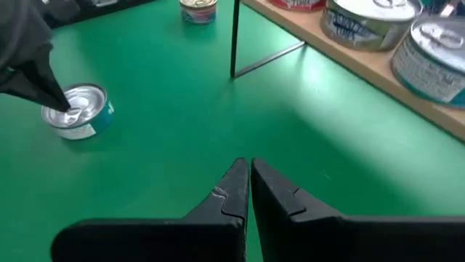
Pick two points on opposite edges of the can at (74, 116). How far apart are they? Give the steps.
True size: about 8.3 cm
Edges: (55, 132), (106, 92)
Size in pixels = sqrt((106 - 55)^2 + (132 - 92)^2) = 65 px
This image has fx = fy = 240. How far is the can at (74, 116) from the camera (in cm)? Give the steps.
Distance = focal length * true size / size in pixels = 240 * 8.3 / 65 = 30.6 cm
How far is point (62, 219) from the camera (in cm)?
26.5
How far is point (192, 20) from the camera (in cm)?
51.6
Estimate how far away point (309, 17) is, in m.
0.263
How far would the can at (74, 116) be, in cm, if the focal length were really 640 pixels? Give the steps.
Distance = focal length * true size / size in pixels = 640 * 8.3 / 65 = 81.7 cm
